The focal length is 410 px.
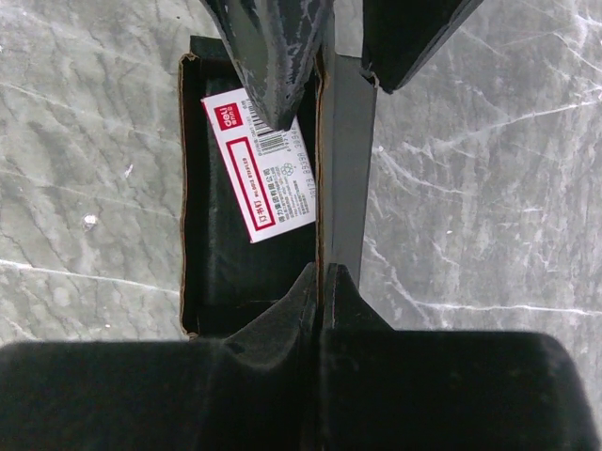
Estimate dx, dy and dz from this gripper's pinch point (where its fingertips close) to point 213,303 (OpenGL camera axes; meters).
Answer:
(-0.056, -0.023, -0.074)

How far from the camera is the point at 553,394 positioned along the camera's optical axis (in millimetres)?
29

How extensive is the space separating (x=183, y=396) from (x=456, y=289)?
0.265 metres

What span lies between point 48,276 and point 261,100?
16.0 centimetres

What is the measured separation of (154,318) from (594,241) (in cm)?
31.2

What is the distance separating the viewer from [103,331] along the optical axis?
21.8 cm

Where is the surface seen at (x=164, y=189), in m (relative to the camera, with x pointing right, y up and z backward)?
(-0.065, 0.017, -0.203)

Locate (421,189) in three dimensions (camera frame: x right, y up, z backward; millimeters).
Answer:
(73, 22, -238)

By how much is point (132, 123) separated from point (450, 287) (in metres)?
0.211

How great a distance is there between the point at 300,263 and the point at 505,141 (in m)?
0.149

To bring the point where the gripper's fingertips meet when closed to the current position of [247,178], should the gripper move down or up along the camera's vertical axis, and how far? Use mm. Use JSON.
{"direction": "up", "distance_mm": 39}

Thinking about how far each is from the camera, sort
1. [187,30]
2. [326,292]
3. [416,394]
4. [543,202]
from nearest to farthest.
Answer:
1. [416,394]
2. [326,292]
3. [187,30]
4. [543,202]

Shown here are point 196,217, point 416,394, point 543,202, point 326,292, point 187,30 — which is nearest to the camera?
point 416,394

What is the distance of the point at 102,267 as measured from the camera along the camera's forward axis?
20.8cm

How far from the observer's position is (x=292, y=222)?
20.3 cm

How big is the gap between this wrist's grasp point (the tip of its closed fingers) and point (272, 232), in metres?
0.059

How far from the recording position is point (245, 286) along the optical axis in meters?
0.224

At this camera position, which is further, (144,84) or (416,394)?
(144,84)

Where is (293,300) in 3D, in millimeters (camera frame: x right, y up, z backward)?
(-2, -19, -106)

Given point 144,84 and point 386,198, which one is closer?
point 144,84

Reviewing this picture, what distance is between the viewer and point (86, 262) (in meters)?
0.205

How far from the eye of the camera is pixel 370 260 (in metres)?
0.245

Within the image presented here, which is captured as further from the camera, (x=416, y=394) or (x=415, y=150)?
(x=415, y=150)

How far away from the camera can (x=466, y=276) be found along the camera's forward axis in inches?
10.55

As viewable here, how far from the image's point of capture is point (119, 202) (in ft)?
0.657

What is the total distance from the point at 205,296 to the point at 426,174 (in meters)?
0.143

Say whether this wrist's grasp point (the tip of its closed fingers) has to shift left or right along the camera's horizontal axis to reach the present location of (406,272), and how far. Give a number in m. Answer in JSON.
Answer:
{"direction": "right", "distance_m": 0.057}
